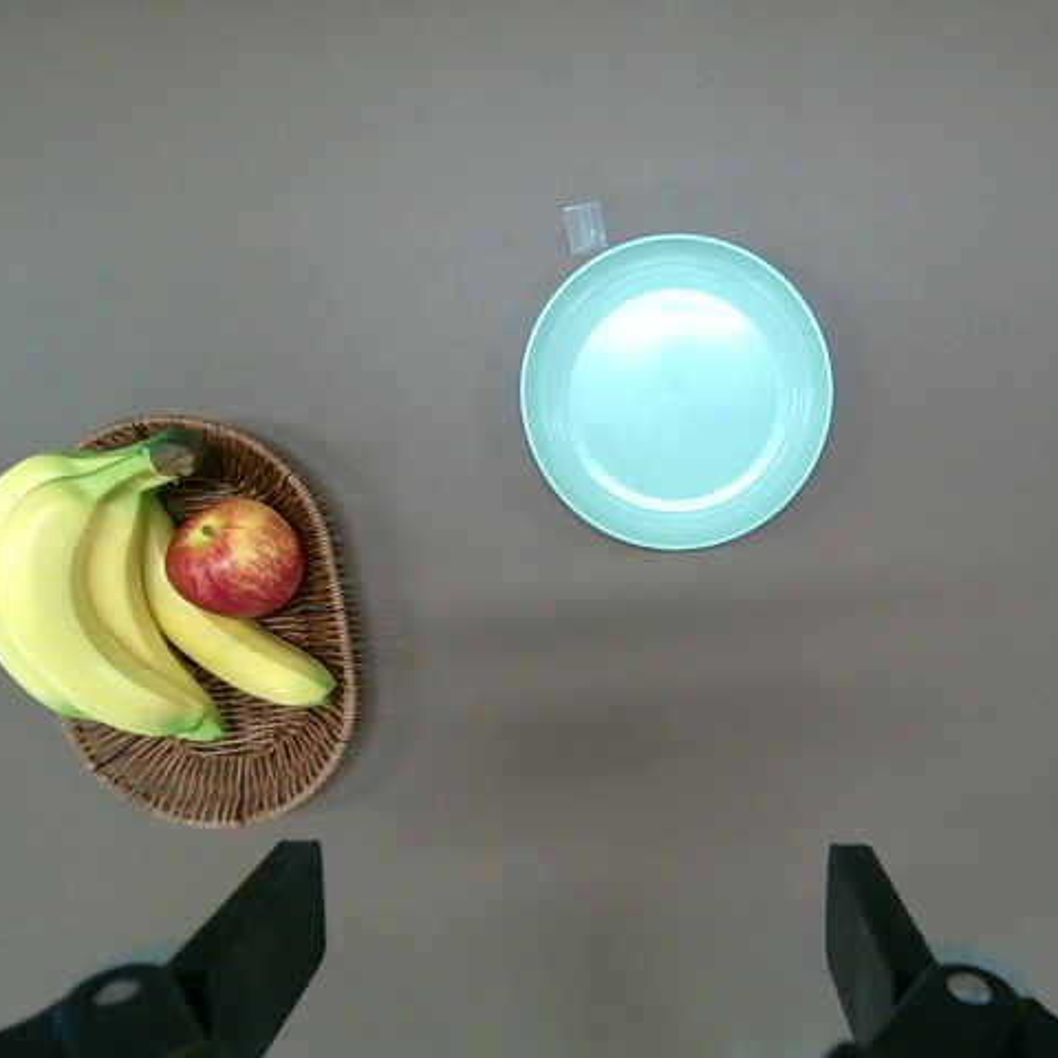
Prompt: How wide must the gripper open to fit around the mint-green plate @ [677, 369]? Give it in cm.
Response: 19.8 centimeters

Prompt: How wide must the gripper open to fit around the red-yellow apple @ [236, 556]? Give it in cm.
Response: 7.7 centimeters

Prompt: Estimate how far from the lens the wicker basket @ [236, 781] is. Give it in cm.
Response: 59.8 centimeters

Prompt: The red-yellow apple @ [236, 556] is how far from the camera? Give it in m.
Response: 0.524 meters

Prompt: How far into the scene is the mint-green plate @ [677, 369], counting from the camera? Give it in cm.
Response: 56.0 centimeters

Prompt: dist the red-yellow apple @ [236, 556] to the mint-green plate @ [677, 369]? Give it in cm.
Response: 30.1 centimeters

